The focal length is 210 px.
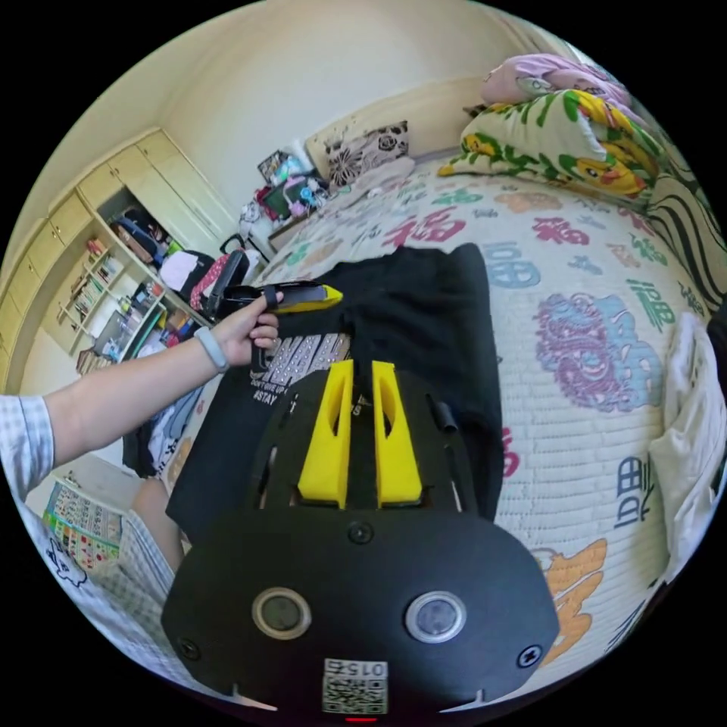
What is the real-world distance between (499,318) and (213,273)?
2.203 metres

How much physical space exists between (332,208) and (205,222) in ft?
7.154

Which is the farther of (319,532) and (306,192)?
(306,192)

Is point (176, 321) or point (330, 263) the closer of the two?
point (330, 263)

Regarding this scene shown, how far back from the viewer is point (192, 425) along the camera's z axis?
1.726 ft

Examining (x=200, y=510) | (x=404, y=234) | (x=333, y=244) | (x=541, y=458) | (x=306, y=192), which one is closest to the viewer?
(x=541, y=458)

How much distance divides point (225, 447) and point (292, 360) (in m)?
0.238

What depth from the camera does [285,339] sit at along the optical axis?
1.550 ft

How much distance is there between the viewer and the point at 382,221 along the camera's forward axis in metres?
0.659

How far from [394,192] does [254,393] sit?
1120 millimetres

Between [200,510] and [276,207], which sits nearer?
[200,510]

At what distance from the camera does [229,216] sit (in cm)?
218.2

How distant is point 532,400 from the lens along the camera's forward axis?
0.183 meters

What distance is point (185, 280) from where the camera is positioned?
144.7 cm

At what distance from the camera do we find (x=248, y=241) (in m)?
1.873

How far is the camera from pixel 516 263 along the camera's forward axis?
0.288 metres

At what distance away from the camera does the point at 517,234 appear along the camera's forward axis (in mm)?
329

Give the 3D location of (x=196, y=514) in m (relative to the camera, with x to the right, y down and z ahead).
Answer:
(-0.370, 0.320, 0.312)

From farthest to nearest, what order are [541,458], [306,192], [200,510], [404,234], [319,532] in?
1. [306,192]
2. [404,234]
3. [200,510]
4. [541,458]
5. [319,532]

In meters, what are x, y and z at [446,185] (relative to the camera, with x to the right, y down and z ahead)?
(0.343, -0.764, 0.653)

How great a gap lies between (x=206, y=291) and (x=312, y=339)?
152.0 centimetres

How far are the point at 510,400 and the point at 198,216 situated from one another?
3.485 m

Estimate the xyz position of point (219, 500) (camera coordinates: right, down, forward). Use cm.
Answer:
(-27.8, 25.1, 30.6)
